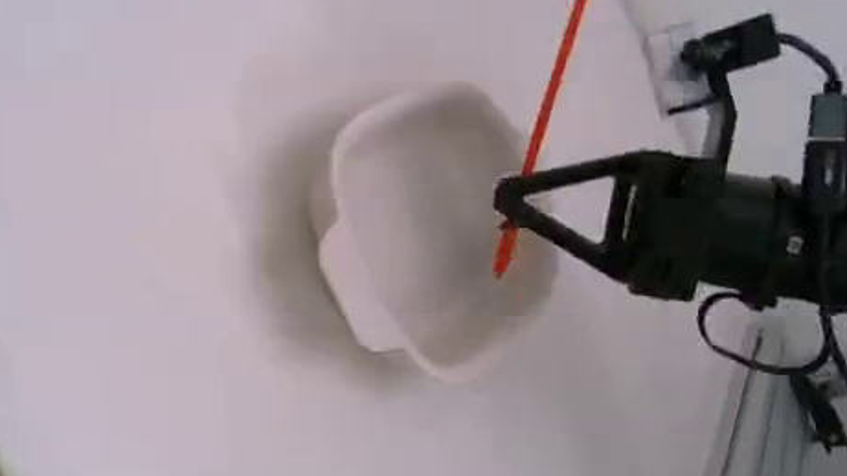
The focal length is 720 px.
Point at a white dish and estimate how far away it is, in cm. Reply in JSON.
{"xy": [401, 201], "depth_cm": 42.7}
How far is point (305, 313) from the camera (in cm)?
35.0
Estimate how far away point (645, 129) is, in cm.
81.4
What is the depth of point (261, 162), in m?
0.35
